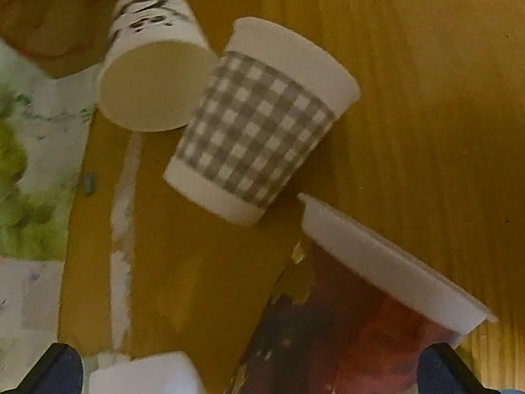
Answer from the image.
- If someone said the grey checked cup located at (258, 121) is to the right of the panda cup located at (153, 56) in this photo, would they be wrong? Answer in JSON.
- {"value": "no"}
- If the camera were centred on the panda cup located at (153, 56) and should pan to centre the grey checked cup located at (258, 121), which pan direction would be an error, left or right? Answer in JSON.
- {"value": "left"}
